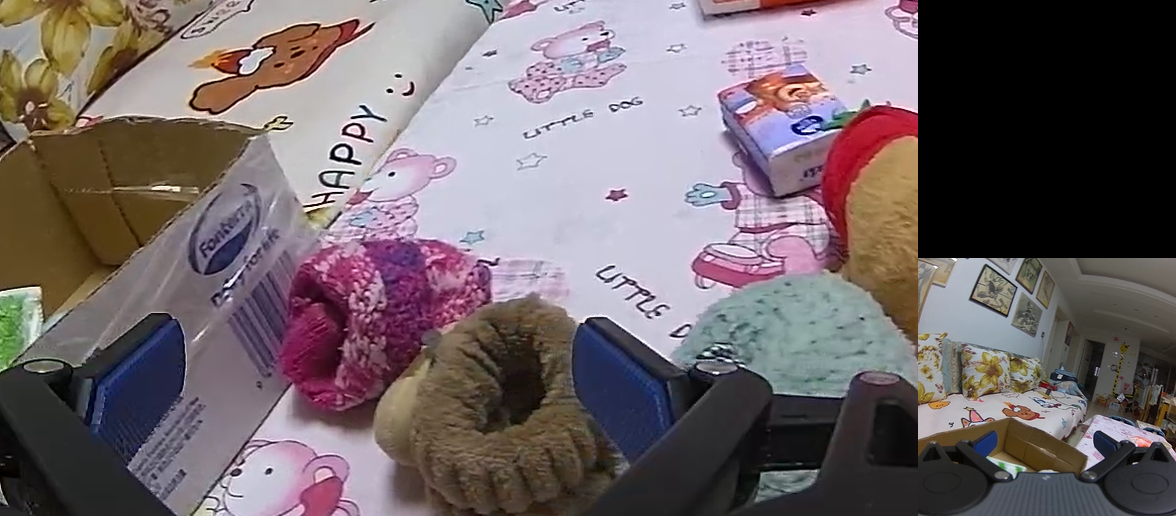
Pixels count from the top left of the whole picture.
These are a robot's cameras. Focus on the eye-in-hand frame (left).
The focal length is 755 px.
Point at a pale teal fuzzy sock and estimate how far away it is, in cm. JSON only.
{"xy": [795, 326], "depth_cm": 13.6}
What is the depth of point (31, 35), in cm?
97.5
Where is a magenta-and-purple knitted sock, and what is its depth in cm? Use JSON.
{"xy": [373, 316], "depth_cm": 20.8}
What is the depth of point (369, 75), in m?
0.786
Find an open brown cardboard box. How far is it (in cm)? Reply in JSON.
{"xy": [140, 175], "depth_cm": 35.6}
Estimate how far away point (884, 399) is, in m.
0.073
